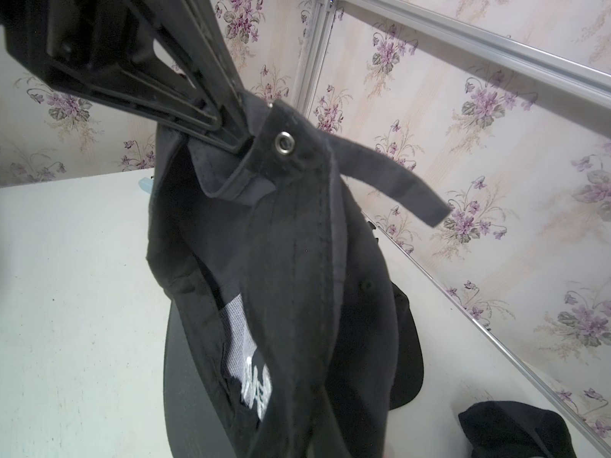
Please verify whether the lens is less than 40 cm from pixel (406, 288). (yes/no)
no

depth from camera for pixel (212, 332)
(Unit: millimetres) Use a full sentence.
The range from the camera to pixel (212, 332) is 164 mm.

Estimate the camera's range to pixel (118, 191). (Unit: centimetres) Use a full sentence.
The depth of pixel (118, 191) is 50.1 cm.

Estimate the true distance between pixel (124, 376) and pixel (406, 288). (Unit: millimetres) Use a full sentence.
Pixel (124, 376) and pixel (406, 288) sit about 501 mm from each other.

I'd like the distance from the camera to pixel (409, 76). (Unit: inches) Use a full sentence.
Along the camera's viewing axis, pixel (409, 76) is 21.9 in out.

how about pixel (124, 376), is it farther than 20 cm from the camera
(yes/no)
yes

